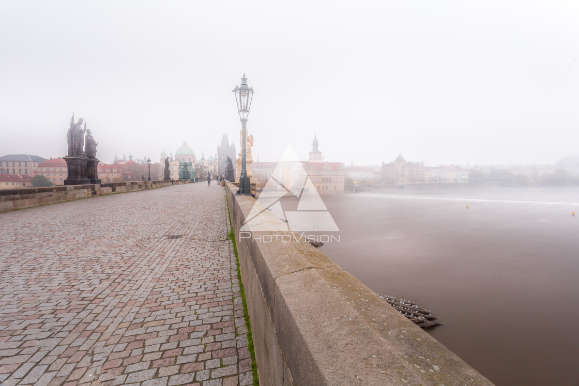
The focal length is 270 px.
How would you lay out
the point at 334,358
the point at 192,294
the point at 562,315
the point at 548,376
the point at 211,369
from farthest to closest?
the point at 562,315 → the point at 548,376 → the point at 192,294 → the point at 211,369 → the point at 334,358

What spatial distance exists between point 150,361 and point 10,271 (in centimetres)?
393

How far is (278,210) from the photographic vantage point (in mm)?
39906

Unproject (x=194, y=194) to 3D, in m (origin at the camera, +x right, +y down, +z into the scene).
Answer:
(-7.63, 0.12, 22.11)

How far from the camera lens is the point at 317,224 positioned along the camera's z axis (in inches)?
1839

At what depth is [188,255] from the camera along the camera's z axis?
18.8ft

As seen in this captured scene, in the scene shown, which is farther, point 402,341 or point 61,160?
point 61,160

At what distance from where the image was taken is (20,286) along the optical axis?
4043mm

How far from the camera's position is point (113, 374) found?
2400mm

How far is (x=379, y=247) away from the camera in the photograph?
28.0 metres

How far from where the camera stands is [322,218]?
5197 centimetres

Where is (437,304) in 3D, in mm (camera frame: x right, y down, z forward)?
(8363, 6305, 15516)

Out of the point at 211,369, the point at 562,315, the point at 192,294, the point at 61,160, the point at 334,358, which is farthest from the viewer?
the point at 61,160

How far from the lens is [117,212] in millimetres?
11266

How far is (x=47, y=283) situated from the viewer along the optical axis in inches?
164

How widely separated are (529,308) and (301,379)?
20.7 meters

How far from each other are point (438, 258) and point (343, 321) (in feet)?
89.6

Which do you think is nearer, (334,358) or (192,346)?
(334,358)

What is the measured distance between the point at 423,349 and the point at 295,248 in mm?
1488

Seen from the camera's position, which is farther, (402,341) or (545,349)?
(545,349)

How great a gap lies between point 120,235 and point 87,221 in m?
2.79

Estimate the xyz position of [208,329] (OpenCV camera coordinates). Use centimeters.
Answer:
(-90, 152, 306)

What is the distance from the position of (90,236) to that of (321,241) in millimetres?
26331
